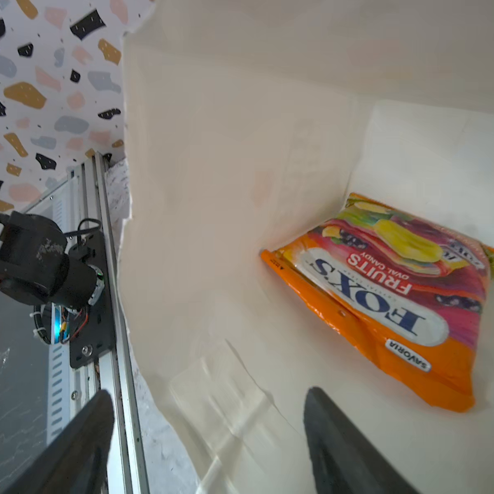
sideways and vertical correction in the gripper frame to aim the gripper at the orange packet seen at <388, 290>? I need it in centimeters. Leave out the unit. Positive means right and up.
13.7, -3.5
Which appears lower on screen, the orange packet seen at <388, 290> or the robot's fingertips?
the robot's fingertips
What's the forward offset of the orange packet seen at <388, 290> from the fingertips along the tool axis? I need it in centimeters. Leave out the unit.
10.7
